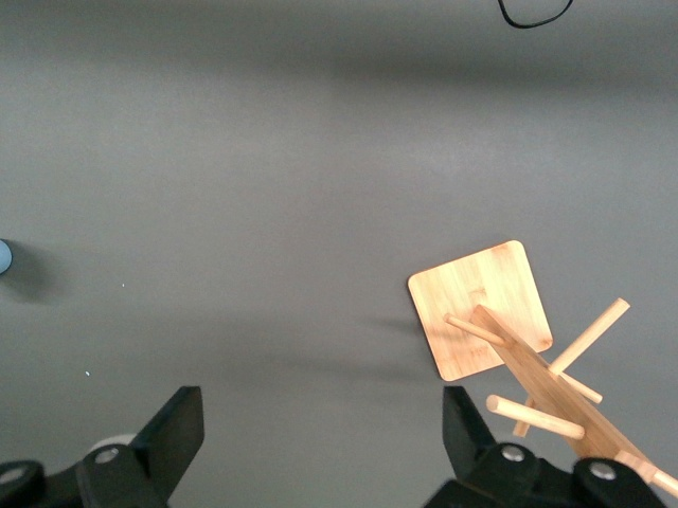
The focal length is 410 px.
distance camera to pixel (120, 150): 56.8 centimeters
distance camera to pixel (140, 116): 56.0 centimeters
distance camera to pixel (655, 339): 55.4 centimeters
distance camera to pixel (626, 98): 52.0 centimeters
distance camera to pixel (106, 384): 61.2 centimeters
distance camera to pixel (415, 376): 58.1 centimeters
